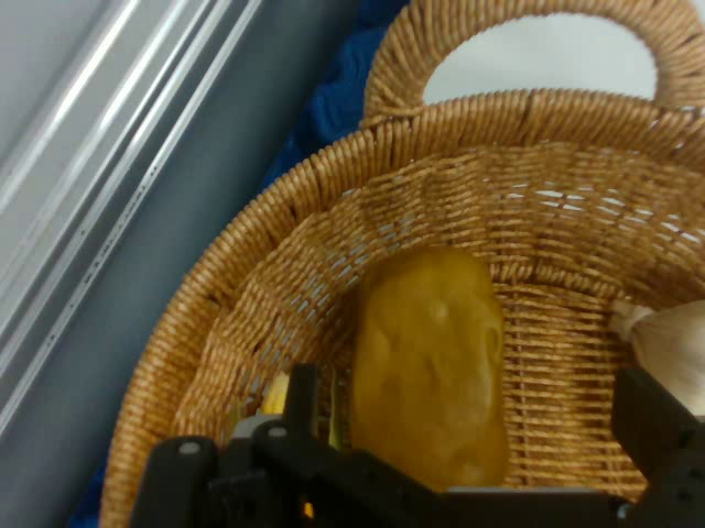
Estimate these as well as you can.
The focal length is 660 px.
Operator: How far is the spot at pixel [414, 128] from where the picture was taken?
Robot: ~23.6 centimeters.
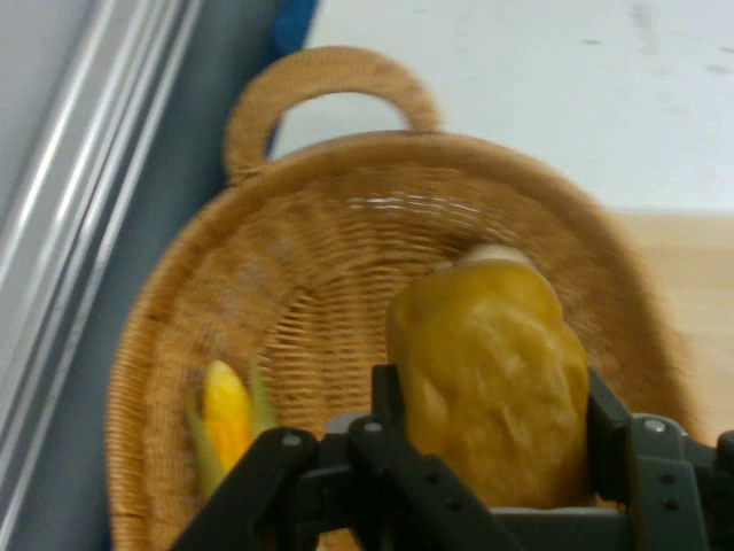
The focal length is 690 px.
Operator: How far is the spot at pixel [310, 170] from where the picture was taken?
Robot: ~37.4 centimeters.
